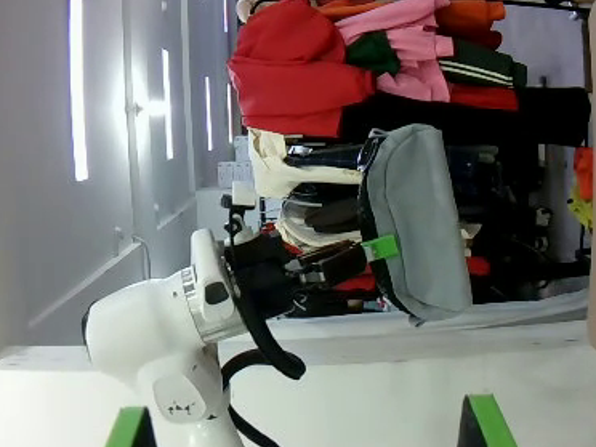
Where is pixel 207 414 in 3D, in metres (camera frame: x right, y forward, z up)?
(-0.099, 0.609, -0.208)

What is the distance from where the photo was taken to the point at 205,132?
5729 mm

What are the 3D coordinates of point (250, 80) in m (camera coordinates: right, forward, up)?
(-0.147, 1.769, 0.443)

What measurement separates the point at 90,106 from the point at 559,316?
2623mm

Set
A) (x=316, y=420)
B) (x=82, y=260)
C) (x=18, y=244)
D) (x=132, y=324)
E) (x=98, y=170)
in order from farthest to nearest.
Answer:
(x=98, y=170), (x=82, y=260), (x=18, y=244), (x=316, y=420), (x=132, y=324)

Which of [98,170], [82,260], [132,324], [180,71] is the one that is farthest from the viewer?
[180,71]

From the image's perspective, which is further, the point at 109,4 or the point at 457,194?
the point at 109,4

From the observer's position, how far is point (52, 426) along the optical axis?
6.135ft

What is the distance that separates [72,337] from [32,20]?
5.078ft

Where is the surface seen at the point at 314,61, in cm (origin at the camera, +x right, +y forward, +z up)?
(5.0, 170.6, 48.7)

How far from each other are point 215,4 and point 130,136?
9.903 ft

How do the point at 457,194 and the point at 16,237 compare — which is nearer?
the point at 457,194

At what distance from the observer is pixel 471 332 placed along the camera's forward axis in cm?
204.4

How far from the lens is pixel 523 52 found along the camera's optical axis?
305.9cm

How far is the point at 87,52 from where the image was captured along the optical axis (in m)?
3.03

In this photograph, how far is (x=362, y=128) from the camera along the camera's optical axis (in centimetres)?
181.9

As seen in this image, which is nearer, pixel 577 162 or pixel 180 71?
pixel 577 162

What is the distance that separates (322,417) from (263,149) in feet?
3.01

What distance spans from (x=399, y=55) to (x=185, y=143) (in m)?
3.54

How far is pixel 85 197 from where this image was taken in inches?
118.26

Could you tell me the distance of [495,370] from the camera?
6.170 feet

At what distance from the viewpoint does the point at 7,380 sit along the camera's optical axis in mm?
1852

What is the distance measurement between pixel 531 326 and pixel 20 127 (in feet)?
7.38
